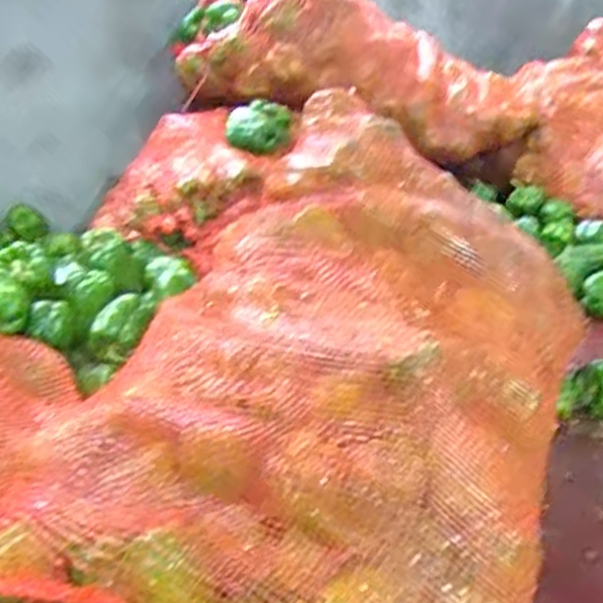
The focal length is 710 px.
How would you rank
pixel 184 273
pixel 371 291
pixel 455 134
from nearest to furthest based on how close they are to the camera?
pixel 371 291 → pixel 184 273 → pixel 455 134

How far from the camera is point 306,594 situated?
0.583 m

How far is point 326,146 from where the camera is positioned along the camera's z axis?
2.877 ft

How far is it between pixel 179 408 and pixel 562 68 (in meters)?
1.361

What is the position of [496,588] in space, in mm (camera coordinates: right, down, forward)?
(162, 238, 587)

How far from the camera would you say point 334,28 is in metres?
1.319

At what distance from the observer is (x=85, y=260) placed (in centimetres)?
106.4

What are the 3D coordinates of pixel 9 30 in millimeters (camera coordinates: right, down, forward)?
(-488, -452, 1202)

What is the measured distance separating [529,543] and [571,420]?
0.390 meters

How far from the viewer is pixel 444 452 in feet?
2.029

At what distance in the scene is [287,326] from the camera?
722 mm

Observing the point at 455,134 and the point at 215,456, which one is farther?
the point at 455,134

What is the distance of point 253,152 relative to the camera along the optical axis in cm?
115.2

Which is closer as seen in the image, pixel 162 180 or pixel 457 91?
pixel 162 180

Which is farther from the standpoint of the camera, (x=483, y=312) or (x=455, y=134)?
(x=455, y=134)

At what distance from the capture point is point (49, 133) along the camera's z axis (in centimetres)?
136.2

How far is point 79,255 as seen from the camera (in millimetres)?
1075

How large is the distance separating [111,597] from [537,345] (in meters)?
0.497

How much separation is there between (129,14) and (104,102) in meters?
0.169

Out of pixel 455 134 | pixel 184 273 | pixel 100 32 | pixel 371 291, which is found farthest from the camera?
pixel 455 134

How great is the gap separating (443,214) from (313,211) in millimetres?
147

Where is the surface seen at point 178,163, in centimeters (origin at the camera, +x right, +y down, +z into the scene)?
(-19.2, -21.6, 112.0)

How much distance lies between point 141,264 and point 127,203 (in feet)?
0.379
